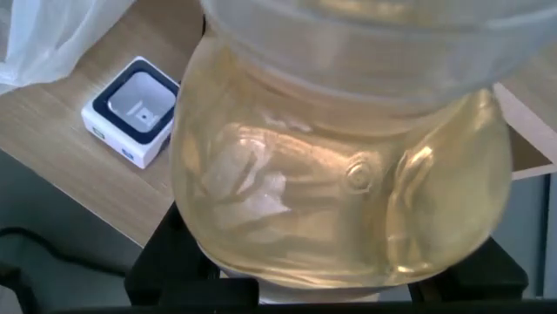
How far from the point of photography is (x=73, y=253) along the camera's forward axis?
878 millimetres

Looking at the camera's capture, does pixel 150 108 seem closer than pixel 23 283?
Yes

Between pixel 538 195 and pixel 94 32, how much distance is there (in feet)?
6.895

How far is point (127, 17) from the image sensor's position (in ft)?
1.478

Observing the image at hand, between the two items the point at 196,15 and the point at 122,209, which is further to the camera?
the point at 196,15

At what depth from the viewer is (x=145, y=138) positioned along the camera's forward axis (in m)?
0.357

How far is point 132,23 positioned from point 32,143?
231 mm

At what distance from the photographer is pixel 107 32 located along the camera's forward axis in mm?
433

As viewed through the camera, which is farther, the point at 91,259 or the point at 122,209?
the point at 91,259

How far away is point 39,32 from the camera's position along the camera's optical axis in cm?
32.4

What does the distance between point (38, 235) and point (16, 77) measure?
0.761 metres

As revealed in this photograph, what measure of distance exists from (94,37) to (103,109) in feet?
0.404

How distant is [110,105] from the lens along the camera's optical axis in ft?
1.160

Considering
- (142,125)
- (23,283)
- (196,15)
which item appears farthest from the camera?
(23,283)

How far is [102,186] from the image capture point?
1.237ft

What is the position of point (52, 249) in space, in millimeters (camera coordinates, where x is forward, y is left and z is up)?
(863, 693, -289)

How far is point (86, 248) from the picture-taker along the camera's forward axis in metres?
0.888

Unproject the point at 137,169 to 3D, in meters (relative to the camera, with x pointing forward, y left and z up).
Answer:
(0.397, 0.196, -0.021)

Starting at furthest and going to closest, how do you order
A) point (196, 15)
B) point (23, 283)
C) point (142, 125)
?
point (23, 283) > point (196, 15) > point (142, 125)

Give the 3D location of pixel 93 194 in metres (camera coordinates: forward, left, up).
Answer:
(0.371, 0.243, -0.051)

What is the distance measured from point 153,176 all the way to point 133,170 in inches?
1.09

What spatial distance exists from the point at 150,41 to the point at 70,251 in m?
0.781

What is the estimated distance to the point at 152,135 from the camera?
361 millimetres
